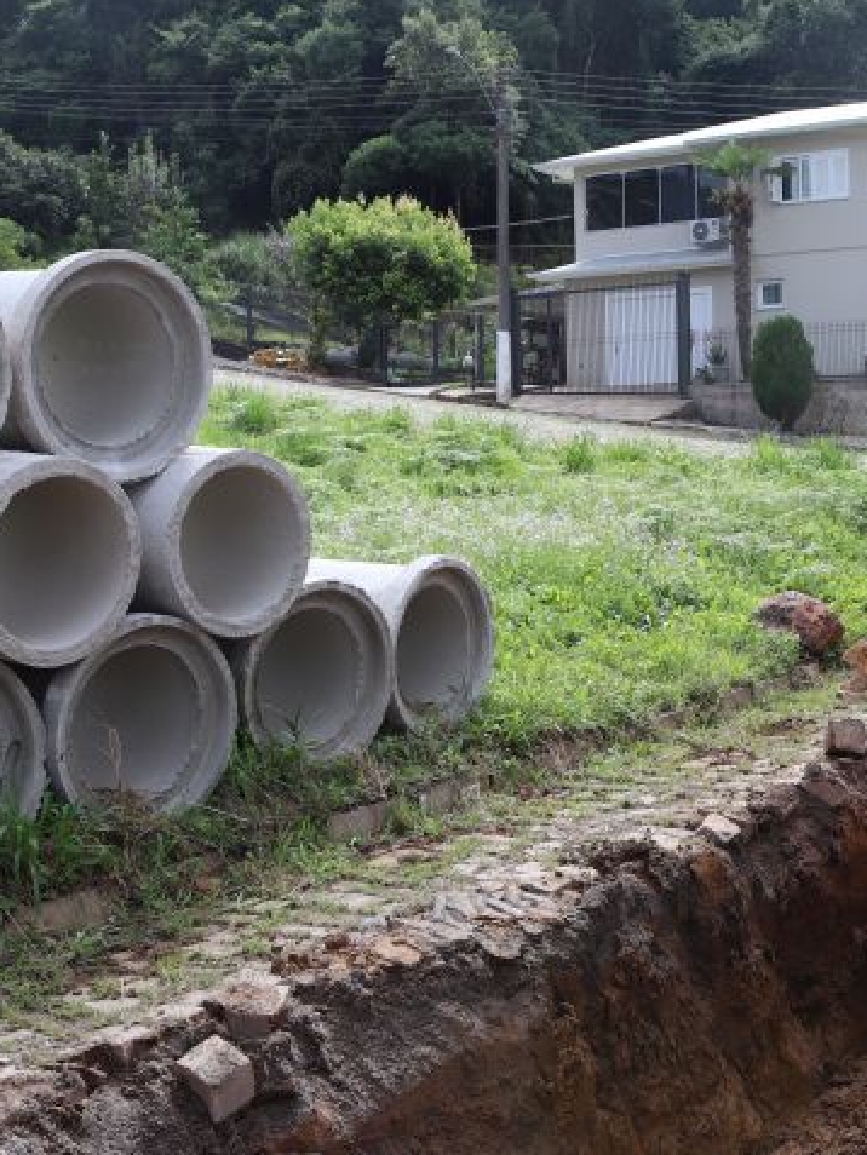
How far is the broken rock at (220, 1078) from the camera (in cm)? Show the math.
Edges: (198, 1043), (244, 1108)
Real size: about 21.9 cm
Size in the image = sqrt((244 - 198)^2 + (1108 - 1043)^2) = 80 px
Focal length: about 1740 px
Depth = focal length * real size / size in the image = 1740 * 21.9 / 80 = 476.3 cm
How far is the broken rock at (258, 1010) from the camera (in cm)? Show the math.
Edges: (216, 1004), (291, 1004)
Real size: about 21.7 cm
Size in the image = 291 - 216 = 75 px
Depth = focal length * real size / size in the image = 1740 * 21.7 / 75 = 503.4 cm
